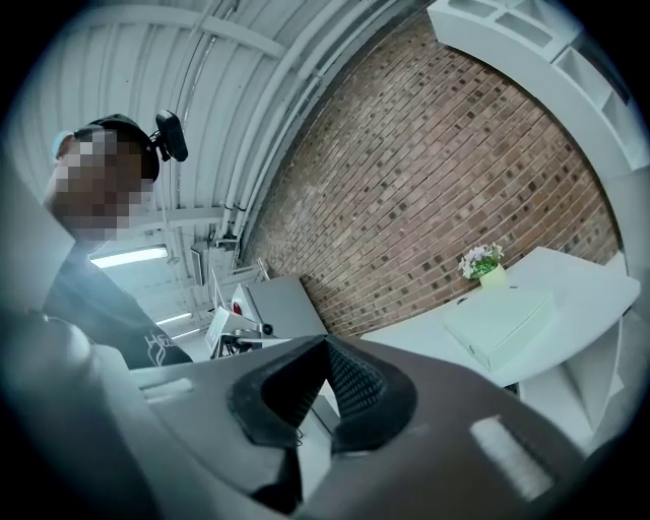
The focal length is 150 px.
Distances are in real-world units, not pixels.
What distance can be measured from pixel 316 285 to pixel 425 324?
0.949 metres

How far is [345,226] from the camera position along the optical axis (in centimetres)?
109.1

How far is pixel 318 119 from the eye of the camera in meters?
1.056

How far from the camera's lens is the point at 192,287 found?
2869 millimetres

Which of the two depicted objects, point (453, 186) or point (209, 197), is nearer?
point (453, 186)

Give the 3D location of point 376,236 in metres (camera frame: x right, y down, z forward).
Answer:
(0.337, -0.149, 0.954)

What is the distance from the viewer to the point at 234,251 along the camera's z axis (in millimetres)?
2339

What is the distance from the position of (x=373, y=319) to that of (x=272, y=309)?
76.8 centimetres

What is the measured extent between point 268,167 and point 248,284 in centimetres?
125.0

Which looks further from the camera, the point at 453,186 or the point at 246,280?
the point at 246,280

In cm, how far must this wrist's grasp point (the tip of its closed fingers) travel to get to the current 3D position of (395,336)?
85.9

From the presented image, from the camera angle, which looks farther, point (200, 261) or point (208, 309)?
point (208, 309)

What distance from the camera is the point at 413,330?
688 millimetres

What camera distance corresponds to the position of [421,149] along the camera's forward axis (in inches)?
25.99

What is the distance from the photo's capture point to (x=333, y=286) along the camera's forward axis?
1.271 m

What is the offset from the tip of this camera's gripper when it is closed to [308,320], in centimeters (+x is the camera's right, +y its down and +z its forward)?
(-12.8, 47.5, 116.2)

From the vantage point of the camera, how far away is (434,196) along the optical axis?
0.684 metres

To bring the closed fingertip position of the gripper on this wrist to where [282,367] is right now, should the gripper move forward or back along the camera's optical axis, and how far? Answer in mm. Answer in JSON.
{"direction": "back", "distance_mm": 37}

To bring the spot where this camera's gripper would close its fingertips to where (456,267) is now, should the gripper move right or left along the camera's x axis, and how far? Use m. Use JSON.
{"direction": "right", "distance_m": 0.708}

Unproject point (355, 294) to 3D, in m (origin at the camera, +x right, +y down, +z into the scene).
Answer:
(0.242, 0.263, 1.131)

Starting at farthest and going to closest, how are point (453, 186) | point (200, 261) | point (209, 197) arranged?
point (200, 261)
point (209, 197)
point (453, 186)

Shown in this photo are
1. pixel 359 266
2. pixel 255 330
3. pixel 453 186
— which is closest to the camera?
pixel 255 330

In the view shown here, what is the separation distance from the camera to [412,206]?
771 mm

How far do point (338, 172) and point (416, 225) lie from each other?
0.670 m

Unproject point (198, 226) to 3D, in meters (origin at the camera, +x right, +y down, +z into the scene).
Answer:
(-1.918, -0.494, 1.948)

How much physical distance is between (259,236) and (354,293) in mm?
1530

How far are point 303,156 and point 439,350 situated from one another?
161.7cm
